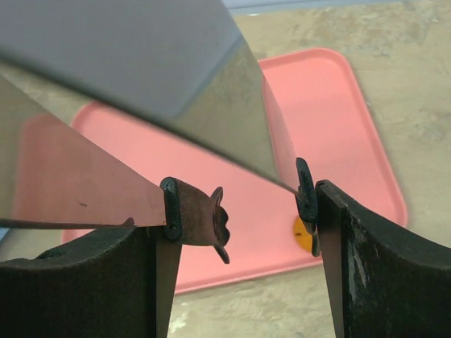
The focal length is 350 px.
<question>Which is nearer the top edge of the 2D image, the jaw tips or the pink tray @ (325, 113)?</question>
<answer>the pink tray @ (325, 113)</answer>
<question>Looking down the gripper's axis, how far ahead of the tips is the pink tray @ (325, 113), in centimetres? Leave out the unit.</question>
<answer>16.7</answer>
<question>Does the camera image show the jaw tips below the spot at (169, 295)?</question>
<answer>no</answer>
